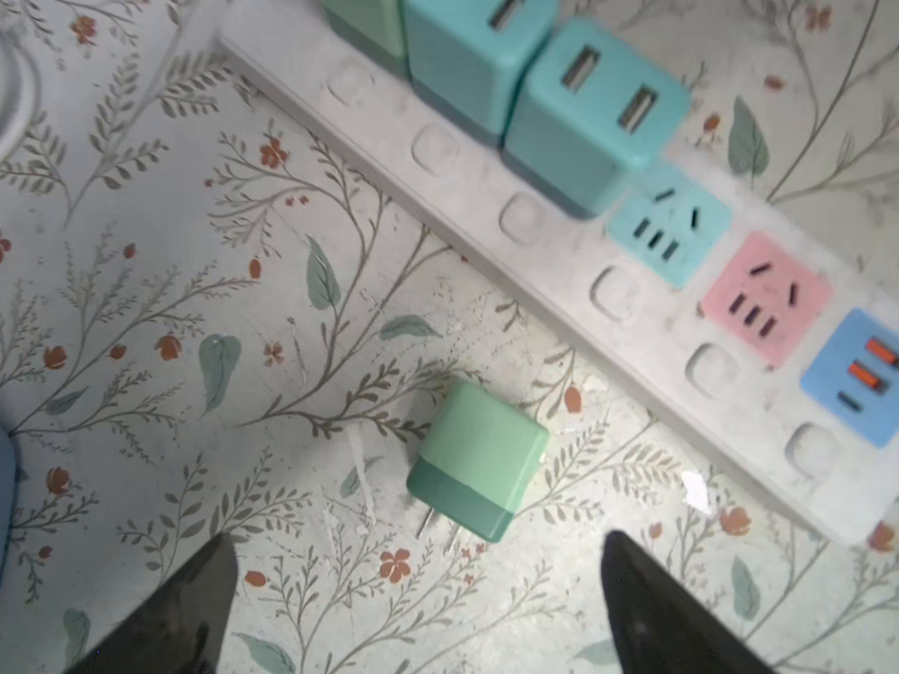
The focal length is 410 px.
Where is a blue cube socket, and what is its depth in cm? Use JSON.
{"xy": [479, 6], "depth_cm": 11.1}
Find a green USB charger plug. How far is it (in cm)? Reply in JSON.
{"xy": [484, 445], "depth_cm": 15.2}
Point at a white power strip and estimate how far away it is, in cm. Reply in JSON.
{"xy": [735, 404], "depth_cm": 14.5}
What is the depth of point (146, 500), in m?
0.187
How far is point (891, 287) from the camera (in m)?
0.172
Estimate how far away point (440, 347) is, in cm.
18.3
